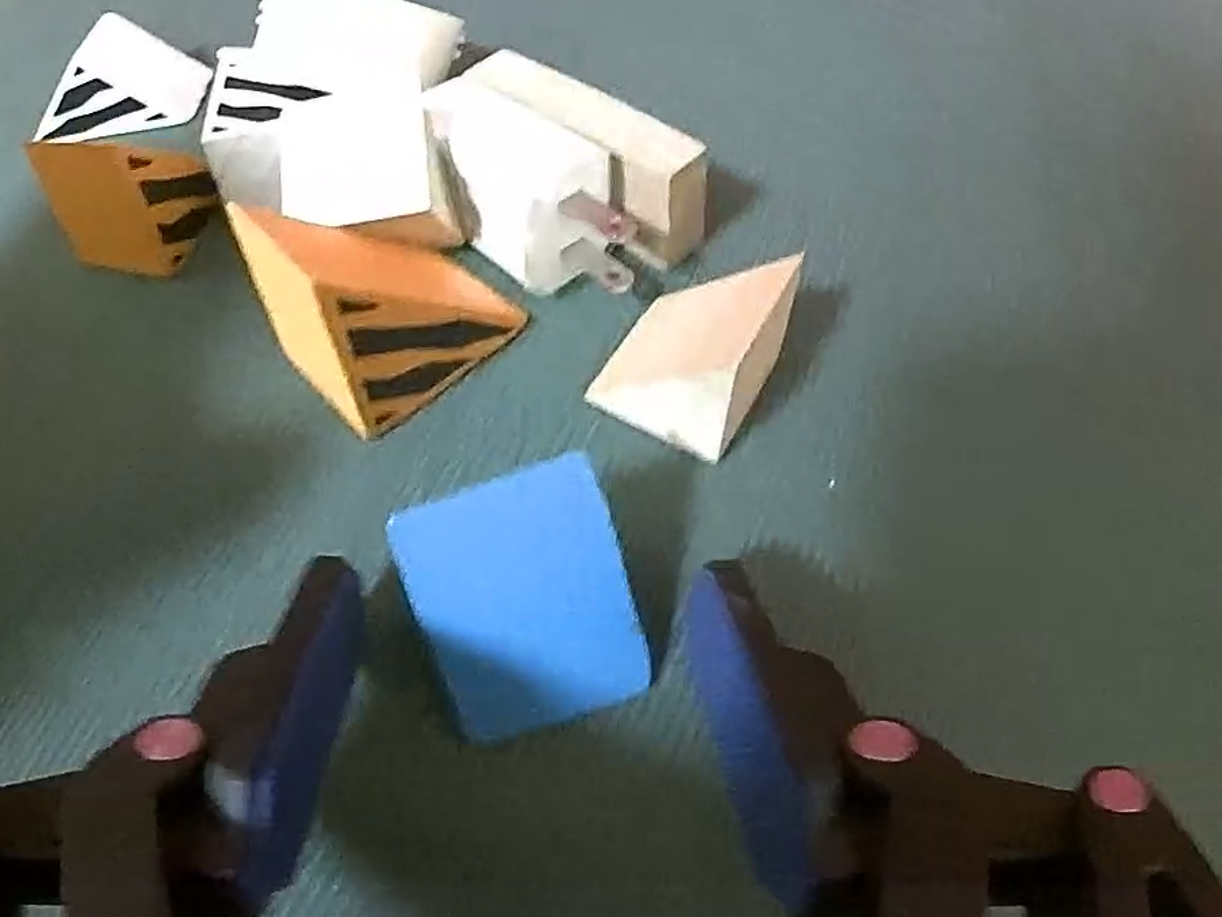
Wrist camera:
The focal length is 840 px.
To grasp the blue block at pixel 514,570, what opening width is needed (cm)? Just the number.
2.9
